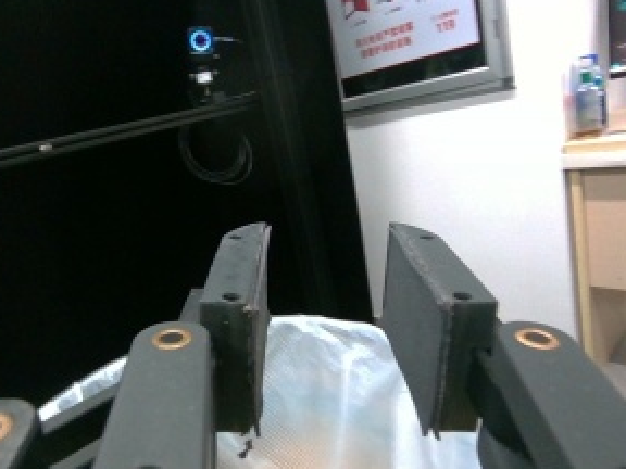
the camera and pixel (309, 281) more than 9 feet apart? (Y/N) Answer: N
More than 2.3 feet between the camera and pixel (68, 244)? (Y/N) Answer: Y
I want to know how far pixel (581, 48) is from the camera. Answer: 4.3 feet
How far is pixel (27, 116) from me, looking through this camera? Answer: 3.4 feet
please estimate depth for pixel (155, 200) Answer: 4.3 feet
Determine the distance from pixel (581, 48) to pixel (309, 281). Answer: 3.4 feet
Tell me the distance from the viewpoint to pixel (172, 20). Answer: 4.2 feet
